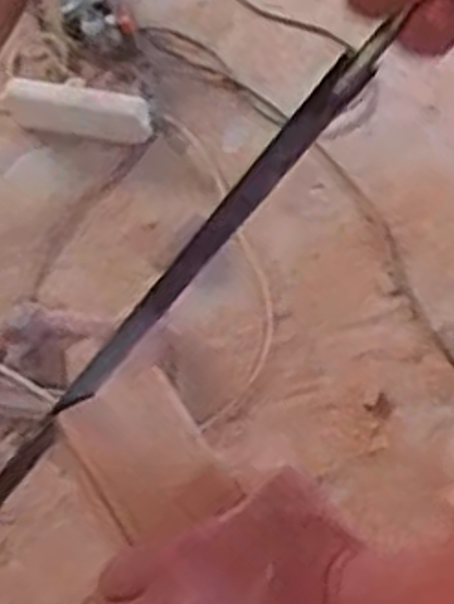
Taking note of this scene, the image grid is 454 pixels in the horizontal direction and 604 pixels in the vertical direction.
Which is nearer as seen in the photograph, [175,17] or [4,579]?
[4,579]

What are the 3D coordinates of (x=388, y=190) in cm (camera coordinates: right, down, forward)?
(22.0, -15.2, 138.4)

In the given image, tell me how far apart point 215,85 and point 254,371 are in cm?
44.3

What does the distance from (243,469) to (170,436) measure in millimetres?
105

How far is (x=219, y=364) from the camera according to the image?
1304 millimetres

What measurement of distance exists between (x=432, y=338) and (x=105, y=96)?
54.8cm

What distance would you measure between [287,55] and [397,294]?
0.404 meters

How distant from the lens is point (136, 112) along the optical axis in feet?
4.692

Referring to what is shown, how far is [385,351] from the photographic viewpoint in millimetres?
1339

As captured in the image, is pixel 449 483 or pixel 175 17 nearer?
pixel 449 483

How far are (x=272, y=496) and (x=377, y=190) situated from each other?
37.18 inches

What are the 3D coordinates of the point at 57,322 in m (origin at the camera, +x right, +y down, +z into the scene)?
(-0.214, 0.026, 1.338)

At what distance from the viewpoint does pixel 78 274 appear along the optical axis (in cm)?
135.9

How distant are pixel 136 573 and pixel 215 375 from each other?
0.830 metres

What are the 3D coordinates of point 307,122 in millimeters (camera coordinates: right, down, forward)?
(33, -74, 422)

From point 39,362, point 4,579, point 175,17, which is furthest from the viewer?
point 175,17

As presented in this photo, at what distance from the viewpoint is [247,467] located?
1.298 m

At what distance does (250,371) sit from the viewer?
1315 mm

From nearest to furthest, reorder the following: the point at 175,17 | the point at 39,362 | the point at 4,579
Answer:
the point at 4,579 → the point at 39,362 → the point at 175,17

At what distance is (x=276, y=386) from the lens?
132.2cm

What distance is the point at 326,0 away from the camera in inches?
59.90

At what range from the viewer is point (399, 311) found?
1.355 m
